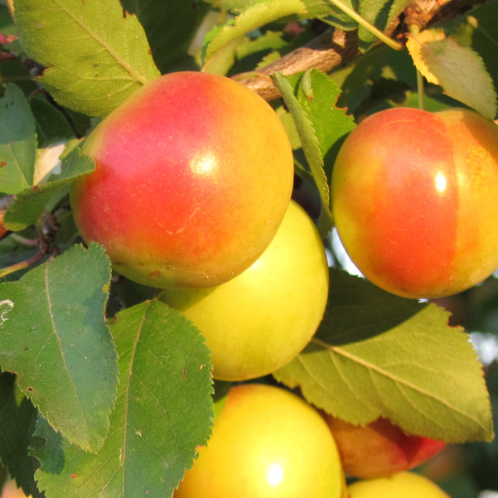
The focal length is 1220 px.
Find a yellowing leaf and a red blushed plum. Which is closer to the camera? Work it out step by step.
Yellowing leaf: pixel (454, 70), depth: about 22.6 cm
Red blushed plum: pixel (186, 181), depth: about 19.7 cm
Comparison: 19.7 < 22.6
Answer: red blushed plum
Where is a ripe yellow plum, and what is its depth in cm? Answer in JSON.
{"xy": [261, 484], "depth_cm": 24.1}
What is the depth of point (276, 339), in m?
0.22
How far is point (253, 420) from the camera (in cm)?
24.5
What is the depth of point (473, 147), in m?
0.21
